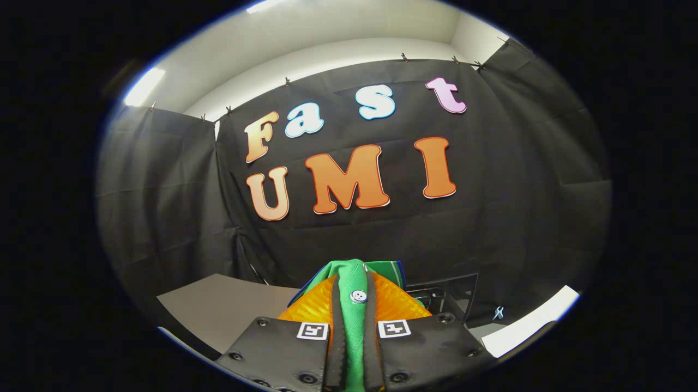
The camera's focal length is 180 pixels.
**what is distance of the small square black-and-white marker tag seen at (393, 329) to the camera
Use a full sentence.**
The small square black-and-white marker tag seen at (393, 329) sits 6.1 centimeters from the camera.

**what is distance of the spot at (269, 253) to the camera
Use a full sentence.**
The spot at (269, 253) sits 110.9 centimeters from the camera.

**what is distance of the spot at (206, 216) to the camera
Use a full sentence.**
The spot at (206, 216) sits 89.7 centimeters from the camera.

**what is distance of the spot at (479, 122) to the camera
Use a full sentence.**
The spot at (479, 122) sits 67.7 centimeters from the camera.

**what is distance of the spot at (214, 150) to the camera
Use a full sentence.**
The spot at (214, 150) sits 100.1 centimeters from the camera.

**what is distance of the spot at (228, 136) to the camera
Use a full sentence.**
The spot at (228, 136) sits 105.1 centimeters from the camera.

